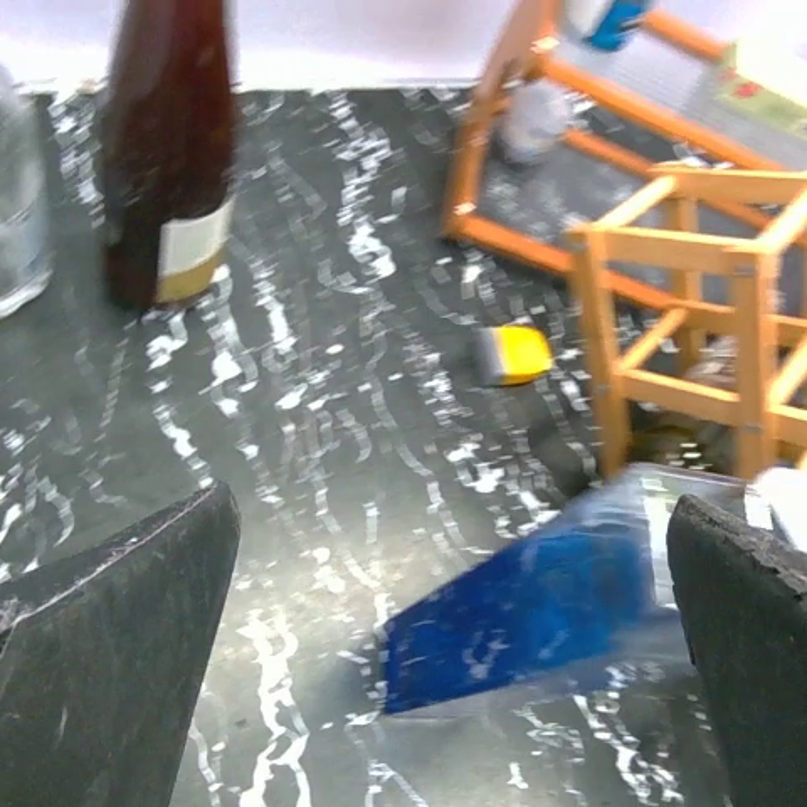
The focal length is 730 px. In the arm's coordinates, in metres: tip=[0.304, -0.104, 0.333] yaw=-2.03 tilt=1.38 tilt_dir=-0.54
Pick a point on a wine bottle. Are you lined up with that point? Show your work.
Wine bottle: pixel (170, 108)
Going straight down, the gripper lands at: (228, 683)
Offset right in the image: about -0.086 m
Offset up in the image: about 0.241 m
Image right, in the arm's axes = (cos(yaw), sin(yaw)) = (cos(-2.03), sin(-2.03)) = (-0.443, -0.896)
Image up, in the arm's axes = (-sin(yaw), cos(yaw)) = (0.896, -0.443)
Move = offset right * image right + offset up * image up = -0.086 * (-0.443, -0.896) + 0.241 * (0.896, -0.443) = (0.254, -0.030) m
Goal = tip + move = (0.304, -0.104) + (0.254, -0.030) = (0.558, -0.134) m
Length of the move = sqrt(0.254^2 + (-0.030)^2) = 0.256 m
Lined up (within 0.02 m)? 0.256 >= 0.02, so no
